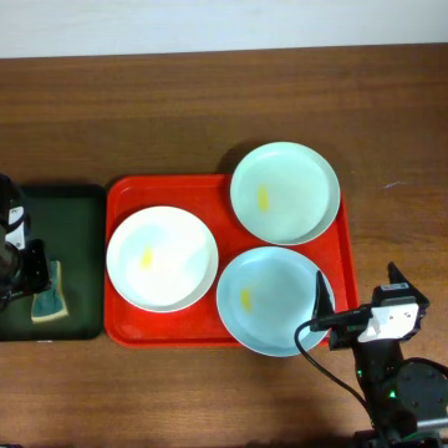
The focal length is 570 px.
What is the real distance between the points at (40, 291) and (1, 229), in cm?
15.5
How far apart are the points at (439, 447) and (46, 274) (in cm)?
51.4
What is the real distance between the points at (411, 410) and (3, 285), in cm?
49.1
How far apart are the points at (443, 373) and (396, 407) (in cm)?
6.2
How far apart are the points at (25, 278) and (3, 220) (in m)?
0.095
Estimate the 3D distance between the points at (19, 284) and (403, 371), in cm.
47.0
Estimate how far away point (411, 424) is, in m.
0.600
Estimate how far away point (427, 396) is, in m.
0.596
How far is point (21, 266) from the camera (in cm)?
72.7
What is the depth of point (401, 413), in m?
0.621
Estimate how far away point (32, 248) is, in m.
0.761
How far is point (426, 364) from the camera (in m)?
0.612
